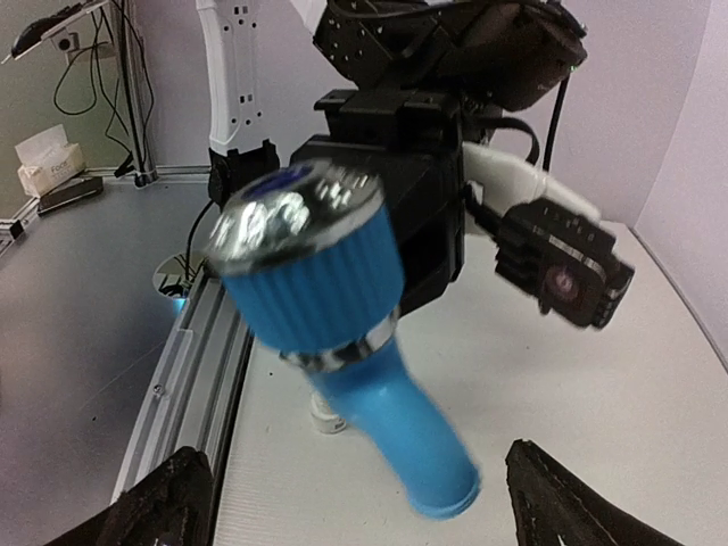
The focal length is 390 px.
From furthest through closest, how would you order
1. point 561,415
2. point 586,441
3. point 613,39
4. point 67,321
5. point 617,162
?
point 617,162 > point 613,39 > point 67,321 > point 561,415 > point 586,441

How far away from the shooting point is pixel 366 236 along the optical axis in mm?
67

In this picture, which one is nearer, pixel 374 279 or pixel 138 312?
pixel 374 279

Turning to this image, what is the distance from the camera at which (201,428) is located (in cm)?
33.5

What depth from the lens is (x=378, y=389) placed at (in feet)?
0.256

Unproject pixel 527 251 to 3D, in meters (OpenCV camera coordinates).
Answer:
(0.064, -0.008, 0.136)

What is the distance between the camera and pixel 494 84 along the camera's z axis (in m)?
0.175

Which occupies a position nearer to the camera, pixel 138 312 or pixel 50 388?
pixel 50 388

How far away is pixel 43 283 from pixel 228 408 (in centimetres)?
37.7

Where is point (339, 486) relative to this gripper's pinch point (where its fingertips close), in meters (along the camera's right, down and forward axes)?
(-0.017, 0.137, 0.219)

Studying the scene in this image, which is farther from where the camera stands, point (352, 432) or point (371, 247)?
point (352, 432)

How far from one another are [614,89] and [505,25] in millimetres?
626

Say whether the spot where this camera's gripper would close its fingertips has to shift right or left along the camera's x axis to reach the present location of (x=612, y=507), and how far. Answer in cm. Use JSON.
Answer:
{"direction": "right", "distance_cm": 5.0}

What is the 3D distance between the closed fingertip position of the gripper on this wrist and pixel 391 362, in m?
0.036

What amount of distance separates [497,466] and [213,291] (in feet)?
1.261

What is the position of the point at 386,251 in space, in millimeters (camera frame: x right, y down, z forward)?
(6, -4, 74)

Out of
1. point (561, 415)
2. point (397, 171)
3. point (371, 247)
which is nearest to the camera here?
point (371, 247)

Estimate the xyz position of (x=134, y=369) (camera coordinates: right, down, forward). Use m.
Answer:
(-0.243, 0.105, 0.376)

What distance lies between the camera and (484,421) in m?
0.370

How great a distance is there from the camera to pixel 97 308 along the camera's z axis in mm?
436

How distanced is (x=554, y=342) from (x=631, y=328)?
156mm

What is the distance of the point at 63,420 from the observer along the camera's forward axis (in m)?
0.312

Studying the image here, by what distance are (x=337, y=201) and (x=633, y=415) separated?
0.487 meters

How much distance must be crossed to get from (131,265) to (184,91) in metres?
0.330

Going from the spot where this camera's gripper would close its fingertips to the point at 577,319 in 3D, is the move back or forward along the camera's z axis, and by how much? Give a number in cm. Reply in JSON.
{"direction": "forward", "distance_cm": 3.7}

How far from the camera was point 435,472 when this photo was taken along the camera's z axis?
78mm

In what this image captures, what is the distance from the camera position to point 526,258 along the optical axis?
0.139 metres
